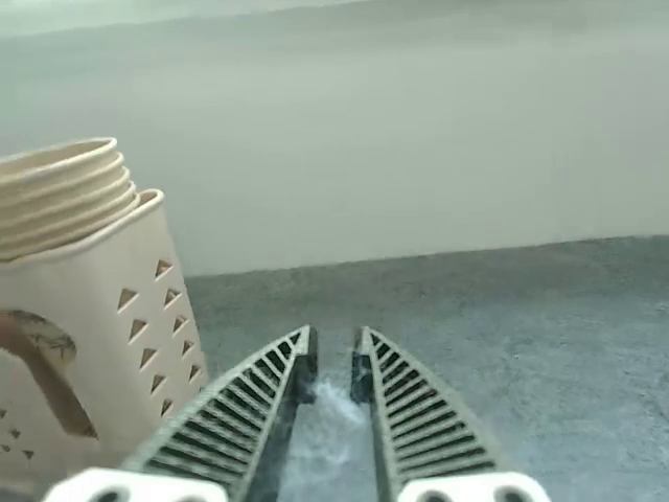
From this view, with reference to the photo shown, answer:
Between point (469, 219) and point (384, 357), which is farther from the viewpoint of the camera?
point (469, 219)

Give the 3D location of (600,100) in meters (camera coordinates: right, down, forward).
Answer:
(0.234, -0.139, 0.436)

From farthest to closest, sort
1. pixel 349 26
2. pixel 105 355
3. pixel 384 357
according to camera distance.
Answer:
1. pixel 349 26
2. pixel 105 355
3. pixel 384 357

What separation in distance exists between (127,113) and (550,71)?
0.379 metres

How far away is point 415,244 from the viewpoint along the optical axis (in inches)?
19.26

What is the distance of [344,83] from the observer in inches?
16.42

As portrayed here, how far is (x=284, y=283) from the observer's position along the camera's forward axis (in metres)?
0.464

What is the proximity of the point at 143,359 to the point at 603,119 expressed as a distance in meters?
0.439

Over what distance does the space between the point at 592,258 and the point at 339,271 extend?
246 mm

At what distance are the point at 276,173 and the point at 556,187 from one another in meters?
0.277

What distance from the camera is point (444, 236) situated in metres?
0.487

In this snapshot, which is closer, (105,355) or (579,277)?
(105,355)

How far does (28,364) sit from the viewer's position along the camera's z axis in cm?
21.0

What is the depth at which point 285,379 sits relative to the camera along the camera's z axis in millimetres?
109

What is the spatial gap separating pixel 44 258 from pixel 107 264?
0.072 ft

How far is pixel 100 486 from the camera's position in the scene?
70 mm

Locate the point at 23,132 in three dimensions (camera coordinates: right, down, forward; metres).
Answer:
(-0.291, -0.107, 0.424)

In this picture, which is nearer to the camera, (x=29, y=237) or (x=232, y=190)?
(x=29, y=237)

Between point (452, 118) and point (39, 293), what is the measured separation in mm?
361

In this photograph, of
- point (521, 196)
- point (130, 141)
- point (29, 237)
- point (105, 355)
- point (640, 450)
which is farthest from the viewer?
point (521, 196)

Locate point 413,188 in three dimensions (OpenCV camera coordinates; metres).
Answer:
(0.065, -0.062, 0.463)

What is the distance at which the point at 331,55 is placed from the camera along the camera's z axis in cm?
40.7

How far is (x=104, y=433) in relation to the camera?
8.52 inches
